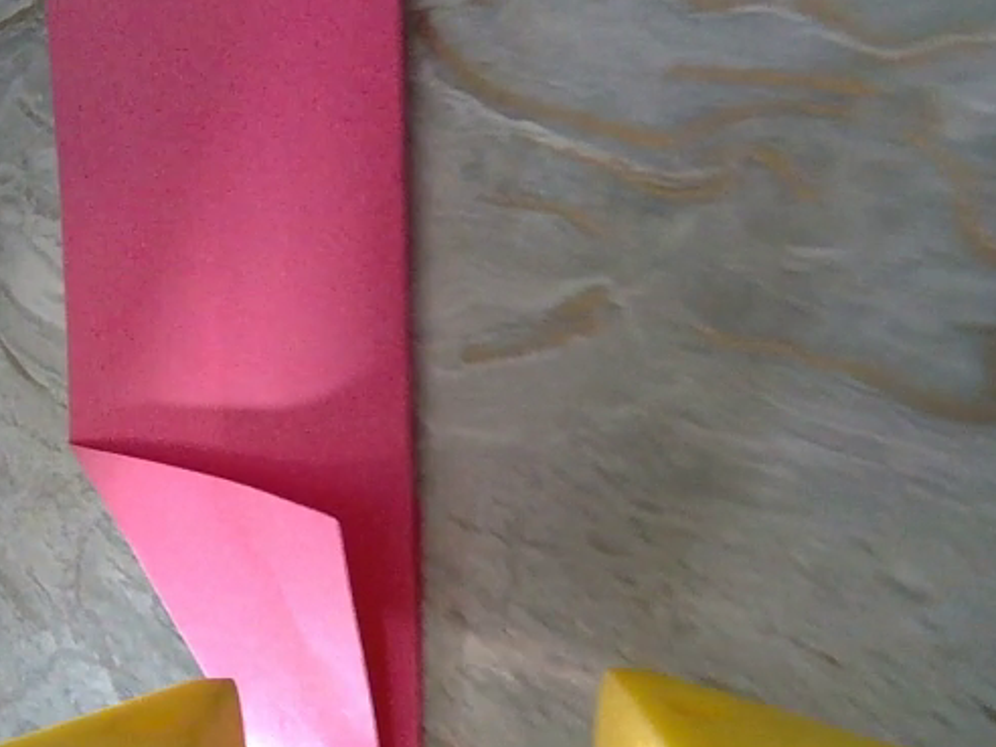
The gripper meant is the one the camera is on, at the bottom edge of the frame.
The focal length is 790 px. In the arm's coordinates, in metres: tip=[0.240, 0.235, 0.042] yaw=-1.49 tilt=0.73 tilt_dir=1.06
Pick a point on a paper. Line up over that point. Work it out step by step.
Paper: at (231, 69)
Spot straight below the gripper: (531, 646)
Offset right in the image ≈ -0.056 m
Offset up in the image ≈ 0.094 m
Image right, in the arm's axes = (cos(yaw), sin(yaw)) = (cos(-1.49), sin(-1.49)) = (0.081, -0.997)
Image up, in the arm's axes = (-sin(yaw), cos(yaw)) = (0.997, 0.081)
Move = offset right · image right + offset up · image up = -0.056 · (0.081, -0.997) + 0.094 · (0.997, 0.081) = (0.089, 0.063) m
Goal = tip + move = (0.240, 0.235) + (0.089, 0.063) = (0.329, 0.298) m
Distance to move = √(0.089² + 0.063²) = 0.109 m
Lined up before moving (within 0.02 m)? 0.109 ≥ 0.02, so no
